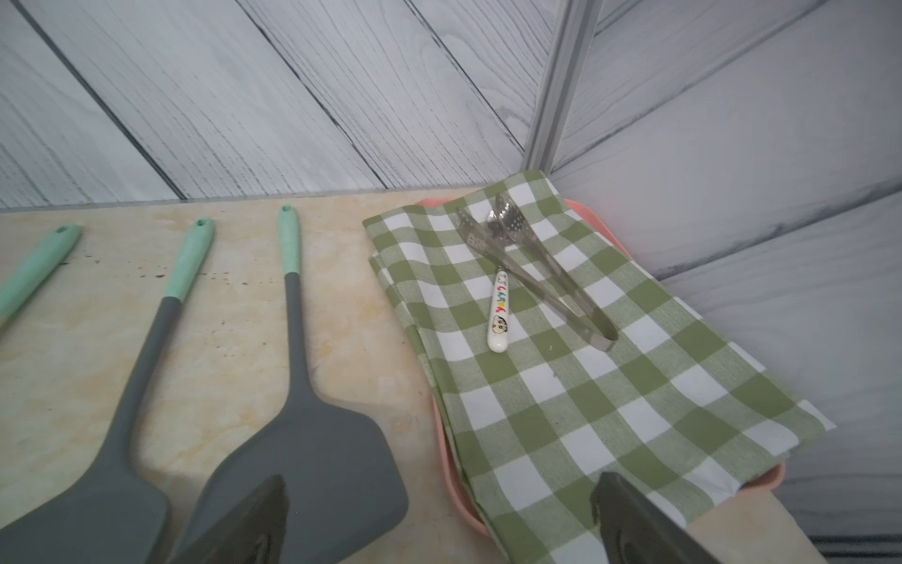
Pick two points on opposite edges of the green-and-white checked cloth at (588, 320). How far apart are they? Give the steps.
Actual size ≈ 31.2 cm
Edges: (524, 173), (678, 523)
Size in the image = sqrt((678 - 524)^2 + (523 - 173)^2) = 382 px
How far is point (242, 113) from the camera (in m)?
0.31
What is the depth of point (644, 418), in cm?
20.2
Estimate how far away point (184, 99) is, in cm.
29.7
